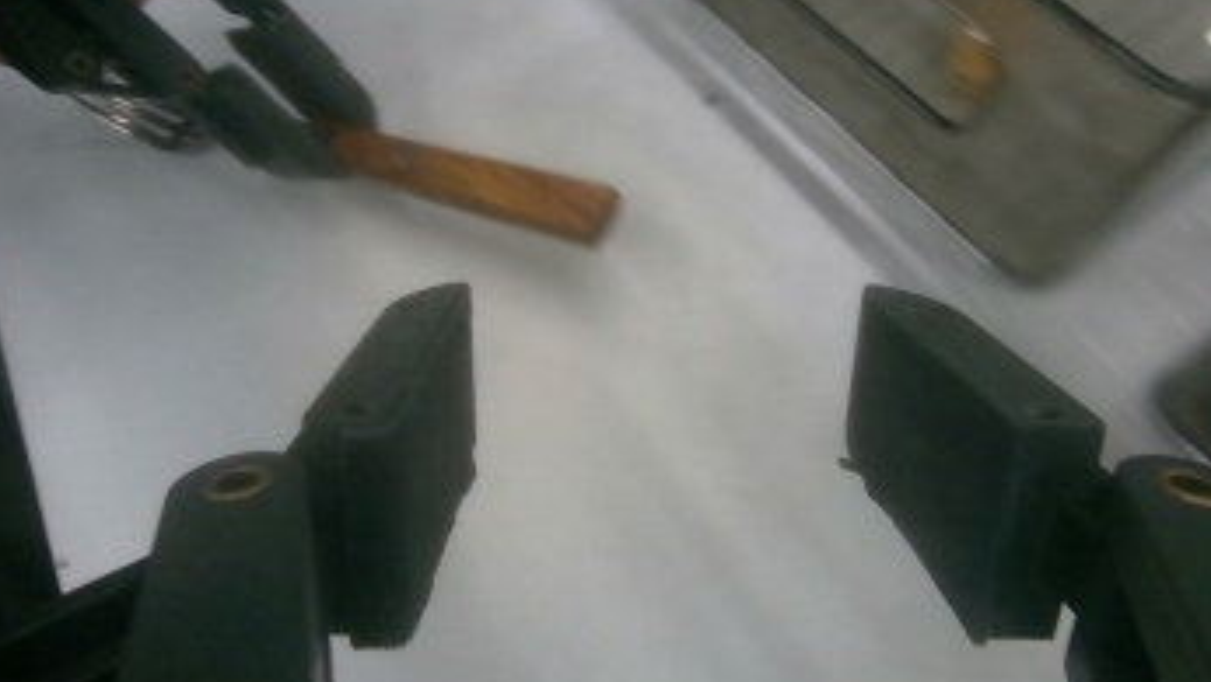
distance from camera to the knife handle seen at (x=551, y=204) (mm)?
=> 191 mm
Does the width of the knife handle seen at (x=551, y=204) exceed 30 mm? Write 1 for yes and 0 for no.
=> 0
